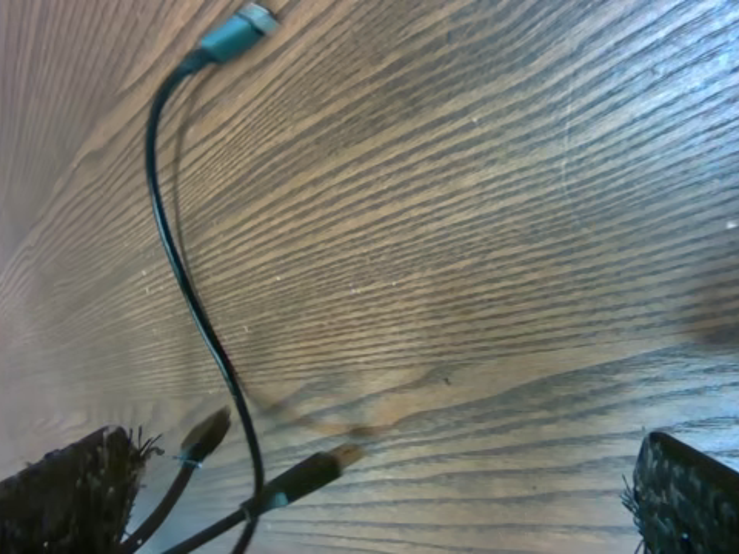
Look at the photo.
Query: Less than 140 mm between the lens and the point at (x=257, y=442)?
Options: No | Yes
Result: No
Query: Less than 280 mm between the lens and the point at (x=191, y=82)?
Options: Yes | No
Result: Yes
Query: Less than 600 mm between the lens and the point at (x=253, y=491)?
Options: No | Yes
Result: Yes
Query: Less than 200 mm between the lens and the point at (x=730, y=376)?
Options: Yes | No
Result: Yes
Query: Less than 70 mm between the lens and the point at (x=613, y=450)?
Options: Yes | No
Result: No
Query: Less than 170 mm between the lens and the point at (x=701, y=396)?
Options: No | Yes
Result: Yes
